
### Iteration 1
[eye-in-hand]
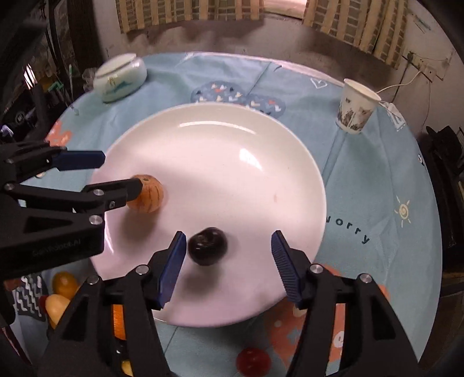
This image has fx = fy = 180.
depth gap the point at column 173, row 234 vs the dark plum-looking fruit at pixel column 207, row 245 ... 2.9 cm
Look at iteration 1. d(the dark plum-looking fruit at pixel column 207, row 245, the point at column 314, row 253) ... 8.6 cm

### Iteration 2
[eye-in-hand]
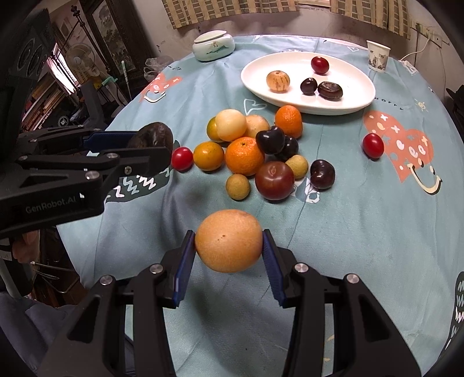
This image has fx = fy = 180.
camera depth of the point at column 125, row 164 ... 8.9 cm
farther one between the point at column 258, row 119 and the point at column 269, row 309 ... the point at column 258, row 119
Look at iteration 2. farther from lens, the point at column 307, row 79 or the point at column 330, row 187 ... the point at column 307, row 79
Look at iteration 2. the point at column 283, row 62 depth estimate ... 31.5 cm

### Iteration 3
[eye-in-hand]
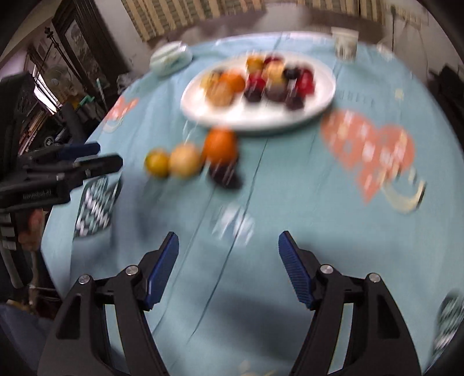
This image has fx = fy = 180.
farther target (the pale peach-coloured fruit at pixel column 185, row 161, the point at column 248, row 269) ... the pale peach-coloured fruit at pixel column 185, row 161
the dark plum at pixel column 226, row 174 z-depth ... 17.8 cm
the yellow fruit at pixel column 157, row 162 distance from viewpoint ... 21.2 cm
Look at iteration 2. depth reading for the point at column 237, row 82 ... 32.1 cm
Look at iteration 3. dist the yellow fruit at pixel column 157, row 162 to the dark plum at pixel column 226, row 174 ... 9.7 cm
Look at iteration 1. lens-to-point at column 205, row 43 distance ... 73.4 cm
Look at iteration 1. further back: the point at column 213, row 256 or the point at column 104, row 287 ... the point at column 213, row 256
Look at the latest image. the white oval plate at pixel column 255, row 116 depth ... 23.4 cm
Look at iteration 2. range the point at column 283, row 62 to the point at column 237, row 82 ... 12.6 cm
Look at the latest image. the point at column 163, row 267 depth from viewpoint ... 8.5 cm
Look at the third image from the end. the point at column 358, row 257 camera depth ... 14.7 cm
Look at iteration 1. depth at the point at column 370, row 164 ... 20.9 cm
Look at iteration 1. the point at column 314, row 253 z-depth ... 12.5 cm
